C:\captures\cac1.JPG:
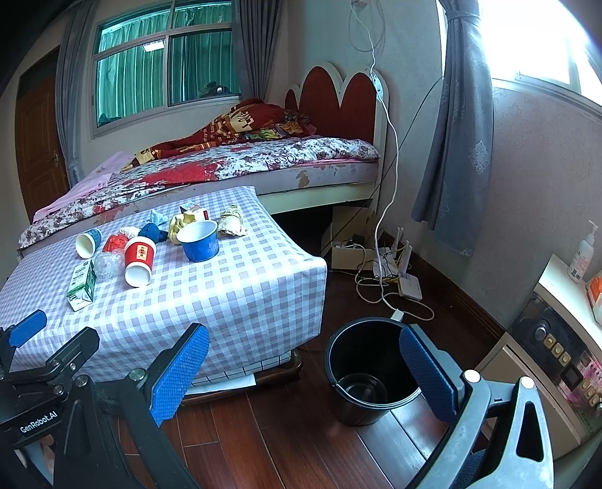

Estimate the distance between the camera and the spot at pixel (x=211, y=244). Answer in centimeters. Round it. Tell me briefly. The depth of the spot at pixel (x=211, y=244) is 40 cm.
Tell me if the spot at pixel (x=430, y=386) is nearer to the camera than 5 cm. No
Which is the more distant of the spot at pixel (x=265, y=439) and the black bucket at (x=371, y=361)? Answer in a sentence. As for the spot at pixel (x=265, y=439) and the black bucket at (x=371, y=361), the farther away is the black bucket at (x=371, y=361).
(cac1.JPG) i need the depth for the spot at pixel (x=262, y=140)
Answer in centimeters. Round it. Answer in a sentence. The estimated depth of the spot at pixel (x=262, y=140) from the camera is 144 cm.
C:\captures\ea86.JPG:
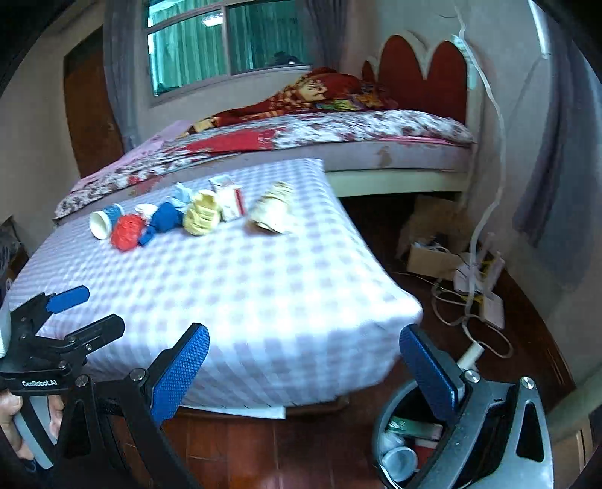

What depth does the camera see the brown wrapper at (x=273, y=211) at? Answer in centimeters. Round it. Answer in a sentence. The brown wrapper at (x=273, y=211) appears at a camera distance of 30 cm.
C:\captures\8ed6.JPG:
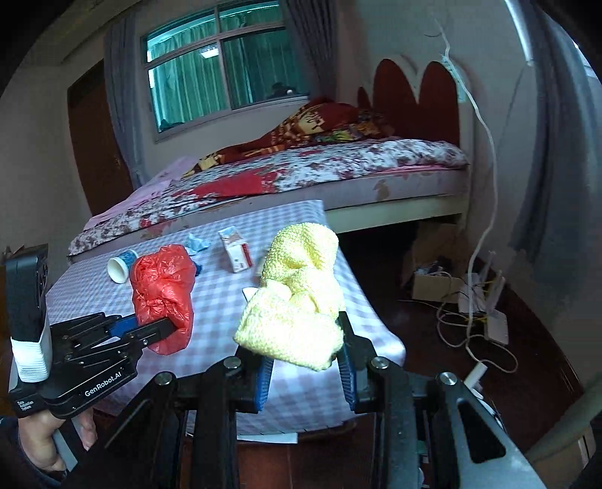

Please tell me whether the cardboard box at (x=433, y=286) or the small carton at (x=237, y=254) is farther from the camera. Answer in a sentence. Seen from the camera, of the cardboard box at (x=433, y=286) and the small carton at (x=237, y=254) the further one is the cardboard box.
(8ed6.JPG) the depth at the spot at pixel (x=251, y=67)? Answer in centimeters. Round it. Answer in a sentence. From the look of it, the spot at pixel (x=251, y=67) is 160 cm from the camera.
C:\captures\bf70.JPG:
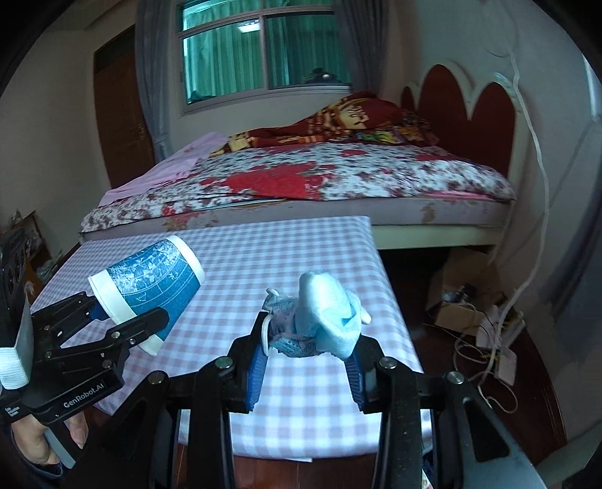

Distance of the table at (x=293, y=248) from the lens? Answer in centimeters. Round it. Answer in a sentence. Measured from the camera, the table at (x=293, y=248) is 51 cm away.
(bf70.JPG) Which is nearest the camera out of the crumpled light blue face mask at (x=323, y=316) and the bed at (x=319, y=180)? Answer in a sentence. When the crumpled light blue face mask at (x=323, y=316) and the bed at (x=319, y=180) are compared by distance to the camera, the closer is the crumpled light blue face mask.
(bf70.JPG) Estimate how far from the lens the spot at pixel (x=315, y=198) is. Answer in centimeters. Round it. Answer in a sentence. The spot at pixel (x=315, y=198) has a depth from the camera of 65 cm.
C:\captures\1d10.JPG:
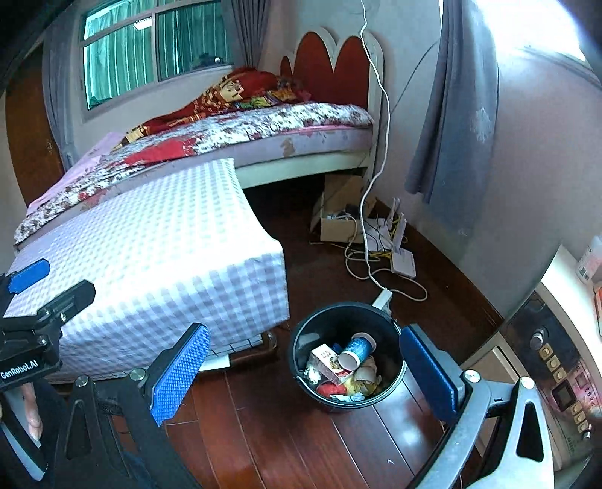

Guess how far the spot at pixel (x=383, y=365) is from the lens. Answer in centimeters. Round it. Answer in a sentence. The estimated depth of the spot at pixel (x=383, y=365) from the camera is 50 cm.
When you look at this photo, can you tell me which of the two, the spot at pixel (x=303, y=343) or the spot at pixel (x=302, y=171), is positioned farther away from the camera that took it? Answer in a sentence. Measured from the camera, the farther of the spot at pixel (x=303, y=343) and the spot at pixel (x=302, y=171) is the spot at pixel (x=302, y=171).
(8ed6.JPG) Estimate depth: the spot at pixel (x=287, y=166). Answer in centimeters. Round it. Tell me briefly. The depth of the spot at pixel (x=287, y=166) is 76 cm.
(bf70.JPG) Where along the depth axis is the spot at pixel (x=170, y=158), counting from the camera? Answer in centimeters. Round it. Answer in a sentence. The camera sees the spot at pixel (x=170, y=158) at a depth of 136 cm.
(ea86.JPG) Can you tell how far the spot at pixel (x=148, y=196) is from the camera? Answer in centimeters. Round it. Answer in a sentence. From the look of it, the spot at pixel (x=148, y=196) is 56 cm from the camera.
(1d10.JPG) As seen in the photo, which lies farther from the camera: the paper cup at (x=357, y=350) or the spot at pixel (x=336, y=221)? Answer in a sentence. Of the paper cup at (x=357, y=350) and the spot at pixel (x=336, y=221), the more remote from the camera is the spot at pixel (x=336, y=221).
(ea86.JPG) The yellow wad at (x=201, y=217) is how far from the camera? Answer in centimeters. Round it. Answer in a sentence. The camera sees the yellow wad at (x=201, y=217) at a depth of 31 cm.
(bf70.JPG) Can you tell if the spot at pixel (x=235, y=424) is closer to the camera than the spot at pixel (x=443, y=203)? Yes
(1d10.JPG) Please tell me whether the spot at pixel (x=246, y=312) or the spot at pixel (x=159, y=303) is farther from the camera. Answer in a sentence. Depth comparison of the spot at pixel (x=246, y=312) and the spot at pixel (x=159, y=303): the farther is the spot at pixel (x=246, y=312).
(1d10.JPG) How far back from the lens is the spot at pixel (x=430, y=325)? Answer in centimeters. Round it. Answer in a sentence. From the look of it, the spot at pixel (x=430, y=325) is 70 cm from the camera.
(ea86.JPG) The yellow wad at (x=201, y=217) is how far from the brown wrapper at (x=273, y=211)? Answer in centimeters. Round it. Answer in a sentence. The estimated distance from the yellow wad at (x=201, y=217) to the brown wrapper at (x=273, y=211) is 11 cm.
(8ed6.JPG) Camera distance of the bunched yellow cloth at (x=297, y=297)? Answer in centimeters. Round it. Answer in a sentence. The distance from the camera to the bunched yellow cloth at (x=297, y=297) is 10 cm.
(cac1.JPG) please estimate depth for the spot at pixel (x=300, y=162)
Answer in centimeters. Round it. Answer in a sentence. The camera is separated from the spot at pixel (x=300, y=162) by 92 cm.
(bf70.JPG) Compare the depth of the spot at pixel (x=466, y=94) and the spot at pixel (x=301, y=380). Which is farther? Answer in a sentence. Between the spot at pixel (x=466, y=94) and the spot at pixel (x=301, y=380), the one lying at greater depth is the spot at pixel (x=466, y=94).
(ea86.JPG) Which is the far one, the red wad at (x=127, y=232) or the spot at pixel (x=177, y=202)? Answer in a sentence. Measured from the camera, the farther of the red wad at (x=127, y=232) and the spot at pixel (x=177, y=202) is the spot at pixel (x=177, y=202).
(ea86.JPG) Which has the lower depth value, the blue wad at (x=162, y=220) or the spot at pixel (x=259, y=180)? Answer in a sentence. Comparing the blue wad at (x=162, y=220) and the spot at pixel (x=259, y=180), the smaller distance from the camera belongs to the blue wad at (x=162, y=220).
